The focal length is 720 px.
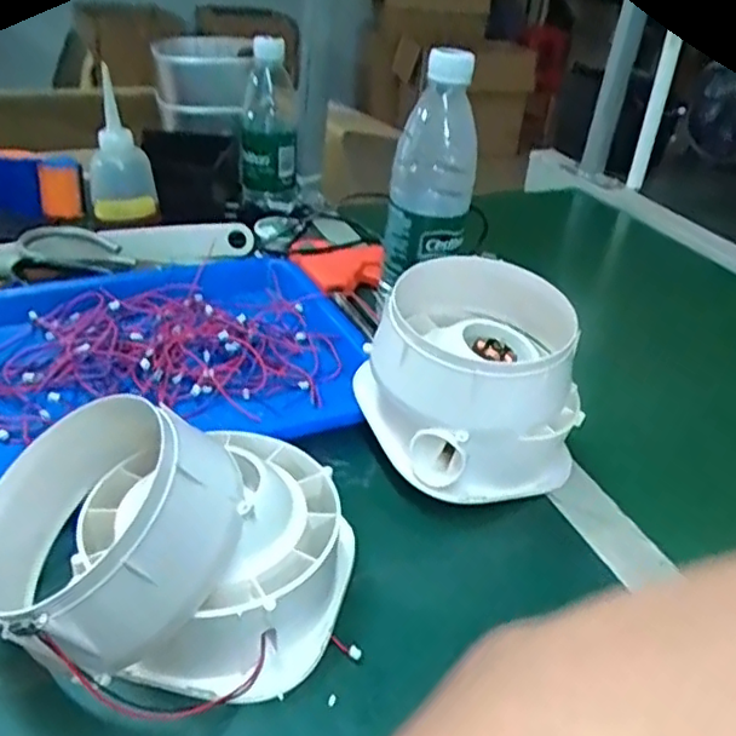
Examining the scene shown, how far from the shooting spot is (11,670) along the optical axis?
336mm

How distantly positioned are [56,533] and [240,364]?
0.603ft

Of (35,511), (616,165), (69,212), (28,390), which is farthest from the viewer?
(616,165)

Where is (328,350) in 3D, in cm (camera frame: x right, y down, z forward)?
(-3.1, -1.4, 57.0)

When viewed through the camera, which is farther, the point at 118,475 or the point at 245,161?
the point at 245,161

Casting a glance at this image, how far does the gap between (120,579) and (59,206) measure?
56.1 centimetres

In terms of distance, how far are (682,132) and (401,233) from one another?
0.723 meters

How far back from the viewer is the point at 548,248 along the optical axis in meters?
1.127

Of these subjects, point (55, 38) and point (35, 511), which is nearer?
point (35, 511)

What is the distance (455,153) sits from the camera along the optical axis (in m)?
0.526

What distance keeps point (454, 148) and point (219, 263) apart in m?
0.243

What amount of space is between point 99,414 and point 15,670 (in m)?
0.125

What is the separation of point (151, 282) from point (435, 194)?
0.833 feet

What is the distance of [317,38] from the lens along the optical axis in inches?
30.77

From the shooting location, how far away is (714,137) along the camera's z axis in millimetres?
1070

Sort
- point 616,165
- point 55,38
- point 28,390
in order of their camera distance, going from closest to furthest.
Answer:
point 28,390 → point 616,165 → point 55,38

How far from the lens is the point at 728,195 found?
1.014 m

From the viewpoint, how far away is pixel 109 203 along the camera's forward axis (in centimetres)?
65.7

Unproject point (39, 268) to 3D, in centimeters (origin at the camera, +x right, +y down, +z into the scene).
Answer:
(-28.1, -8.5, 61.3)

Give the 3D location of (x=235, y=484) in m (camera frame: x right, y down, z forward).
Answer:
(-0.064, 0.056, 0.346)

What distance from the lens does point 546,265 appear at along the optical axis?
1141 millimetres

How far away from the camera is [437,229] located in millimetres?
553
